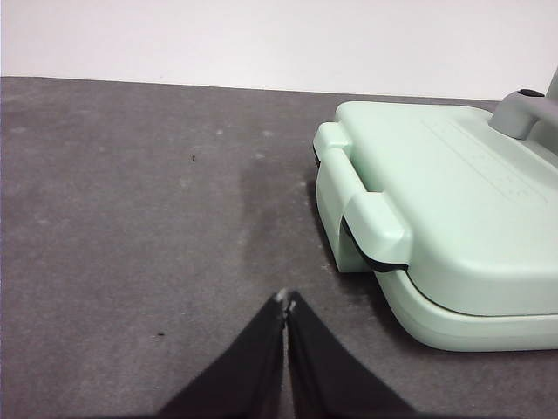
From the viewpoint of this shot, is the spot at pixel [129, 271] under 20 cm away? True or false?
False.
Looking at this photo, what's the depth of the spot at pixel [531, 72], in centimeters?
73.6 cm.
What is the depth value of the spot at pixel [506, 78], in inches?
29.0 in.
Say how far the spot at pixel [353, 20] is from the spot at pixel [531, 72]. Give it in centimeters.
36.1 cm.
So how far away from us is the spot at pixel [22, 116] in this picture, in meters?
0.502 m.
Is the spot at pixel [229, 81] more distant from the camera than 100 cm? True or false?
False.
